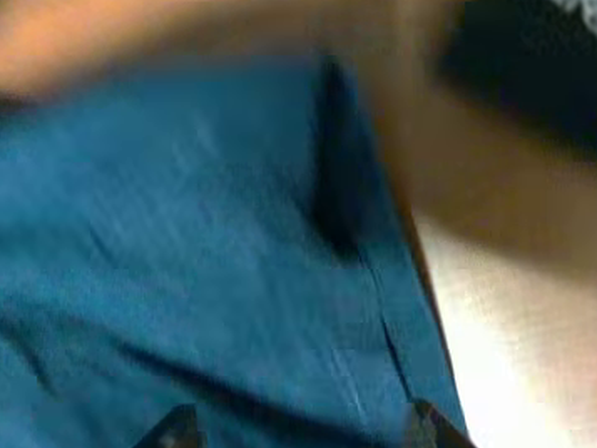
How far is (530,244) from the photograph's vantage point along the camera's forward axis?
0.128 m

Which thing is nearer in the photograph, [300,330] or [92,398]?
[300,330]

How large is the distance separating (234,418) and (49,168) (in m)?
0.098

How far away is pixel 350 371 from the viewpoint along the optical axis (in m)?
0.149

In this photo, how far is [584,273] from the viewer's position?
125 mm

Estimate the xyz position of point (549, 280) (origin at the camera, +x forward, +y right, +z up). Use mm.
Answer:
(128, 60, -13)

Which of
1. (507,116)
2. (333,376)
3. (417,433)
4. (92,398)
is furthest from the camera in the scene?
(92,398)

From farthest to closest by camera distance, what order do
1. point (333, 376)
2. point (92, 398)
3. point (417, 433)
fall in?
point (92, 398) → point (333, 376) → point (417, 433)

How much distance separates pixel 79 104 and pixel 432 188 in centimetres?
10.7

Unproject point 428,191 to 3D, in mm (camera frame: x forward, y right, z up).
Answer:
(135, 32, 8)

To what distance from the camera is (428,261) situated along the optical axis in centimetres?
13.7

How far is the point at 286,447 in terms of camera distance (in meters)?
0.162

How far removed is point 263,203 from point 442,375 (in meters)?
0.066

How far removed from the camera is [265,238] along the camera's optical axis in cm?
15.0

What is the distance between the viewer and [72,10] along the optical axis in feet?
0.533

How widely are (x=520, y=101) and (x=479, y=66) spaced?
13 mm

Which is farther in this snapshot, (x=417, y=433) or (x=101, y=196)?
(x=101, y=196)

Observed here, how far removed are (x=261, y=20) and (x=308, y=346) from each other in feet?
0.291

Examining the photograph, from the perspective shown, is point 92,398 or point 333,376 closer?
point 333,376

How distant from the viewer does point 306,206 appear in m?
0.146

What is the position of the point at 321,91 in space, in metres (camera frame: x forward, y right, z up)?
(0.140, 0.006, 0.034)

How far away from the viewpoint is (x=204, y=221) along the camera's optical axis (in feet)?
0.510
